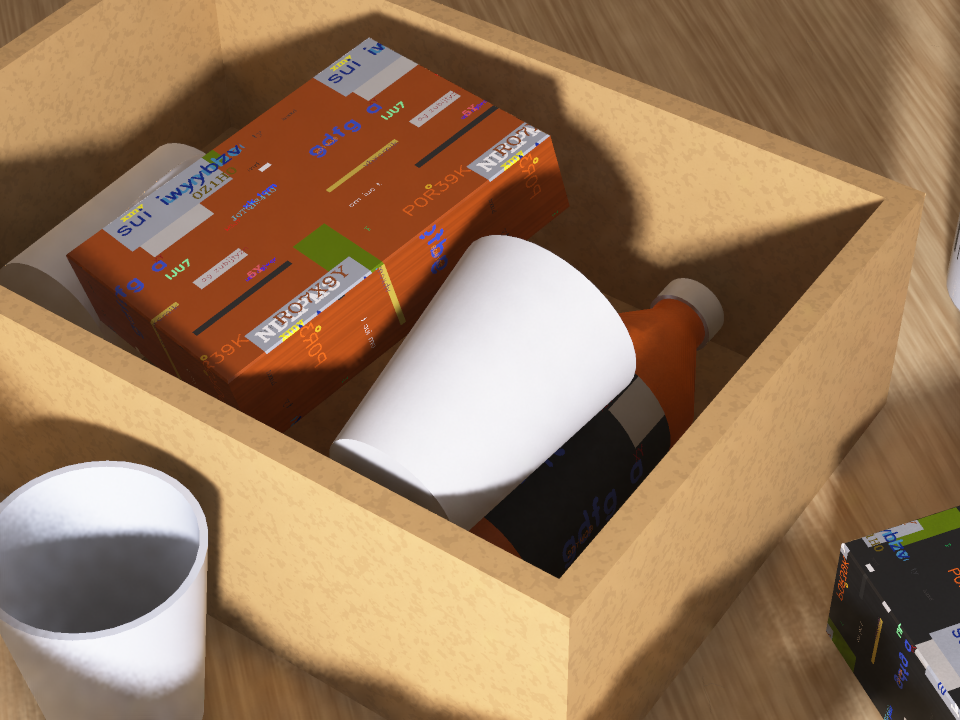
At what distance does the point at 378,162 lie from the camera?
0.790m

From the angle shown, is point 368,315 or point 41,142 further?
point 41,142

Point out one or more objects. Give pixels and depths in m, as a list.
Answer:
- box (317,233): 0.769 m

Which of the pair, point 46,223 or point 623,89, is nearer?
point 623,89

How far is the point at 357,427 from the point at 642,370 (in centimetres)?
14.8

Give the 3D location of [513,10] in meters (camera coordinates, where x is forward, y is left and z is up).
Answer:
(1.086, -0.019, 0.195)

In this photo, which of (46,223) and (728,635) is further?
(46,223)

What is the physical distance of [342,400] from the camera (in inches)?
34.03

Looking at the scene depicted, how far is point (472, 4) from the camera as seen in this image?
109.1 cm

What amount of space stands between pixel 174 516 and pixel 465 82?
0.894ft

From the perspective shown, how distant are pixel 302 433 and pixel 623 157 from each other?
0.606ft

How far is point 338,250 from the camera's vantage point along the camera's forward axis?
758 millimetres

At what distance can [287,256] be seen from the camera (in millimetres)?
763

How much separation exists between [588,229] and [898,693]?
0.272 meters

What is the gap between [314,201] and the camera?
783 mm

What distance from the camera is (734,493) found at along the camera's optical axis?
0.725 meters

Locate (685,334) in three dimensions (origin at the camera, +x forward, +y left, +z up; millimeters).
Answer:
(822, -87, 11)

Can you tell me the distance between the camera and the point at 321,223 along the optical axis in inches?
30.40
